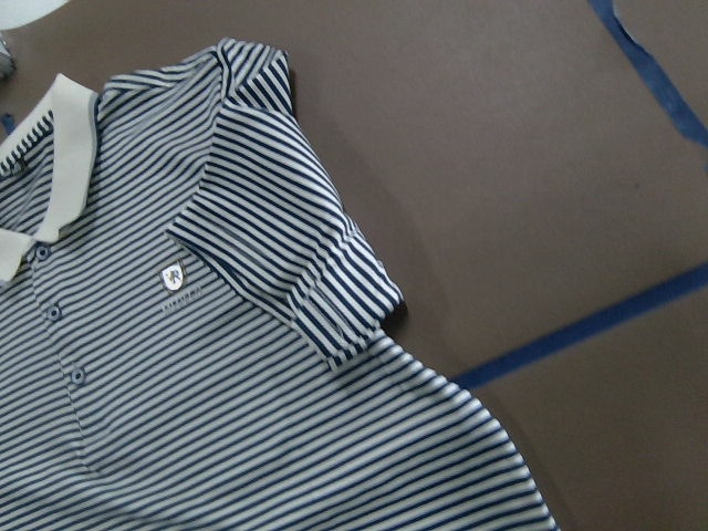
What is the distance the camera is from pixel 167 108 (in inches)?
13.96

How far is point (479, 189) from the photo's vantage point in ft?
0.92

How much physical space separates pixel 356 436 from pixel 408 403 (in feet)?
0.12

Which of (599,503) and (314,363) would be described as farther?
(314,363)

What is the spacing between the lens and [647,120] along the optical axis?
0.838ft

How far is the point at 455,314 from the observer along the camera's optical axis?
0.28 meters

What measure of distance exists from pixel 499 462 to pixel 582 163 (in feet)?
0.52

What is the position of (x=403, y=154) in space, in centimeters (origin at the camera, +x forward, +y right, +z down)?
(29.8, 2.8, -6.4)

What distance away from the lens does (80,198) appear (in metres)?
0.37

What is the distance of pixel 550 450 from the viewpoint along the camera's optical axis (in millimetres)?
251

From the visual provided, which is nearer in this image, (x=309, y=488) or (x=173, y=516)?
(x=309, y=488)

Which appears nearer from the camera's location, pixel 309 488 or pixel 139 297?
pixel 309 488

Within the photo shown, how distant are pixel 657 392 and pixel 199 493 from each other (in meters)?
0.26

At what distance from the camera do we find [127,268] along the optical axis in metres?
0.35

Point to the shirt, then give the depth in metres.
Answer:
[221,387], 0.317 metres

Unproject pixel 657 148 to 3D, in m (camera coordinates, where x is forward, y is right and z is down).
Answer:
(0.252, 0.149, -0.057)

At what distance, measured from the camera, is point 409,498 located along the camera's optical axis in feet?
0.88

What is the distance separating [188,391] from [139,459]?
0.06 m
